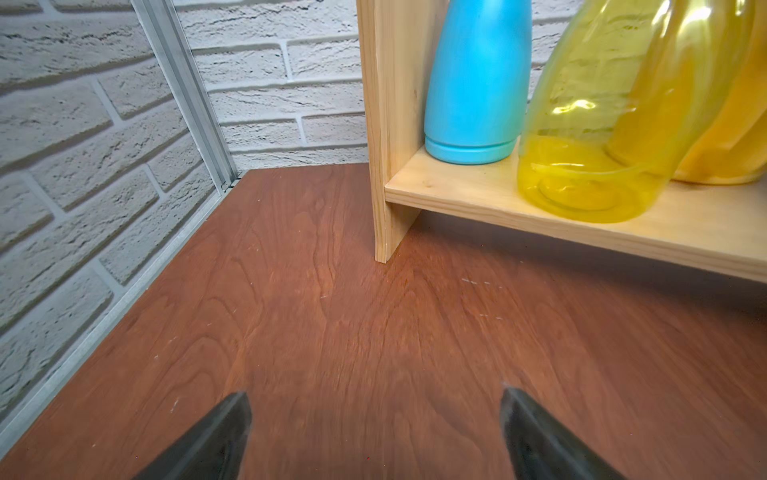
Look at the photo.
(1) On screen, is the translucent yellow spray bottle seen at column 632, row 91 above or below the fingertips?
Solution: above
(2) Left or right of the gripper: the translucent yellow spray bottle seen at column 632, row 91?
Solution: right
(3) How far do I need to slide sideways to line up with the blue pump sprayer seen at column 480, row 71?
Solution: right by 7.5 cm
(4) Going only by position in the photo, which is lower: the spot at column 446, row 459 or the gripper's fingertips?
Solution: the spot at column 446, row 459
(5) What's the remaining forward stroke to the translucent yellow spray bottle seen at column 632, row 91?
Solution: about 8.4 cm
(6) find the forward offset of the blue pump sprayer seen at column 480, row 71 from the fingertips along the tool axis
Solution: about 16.7 cm
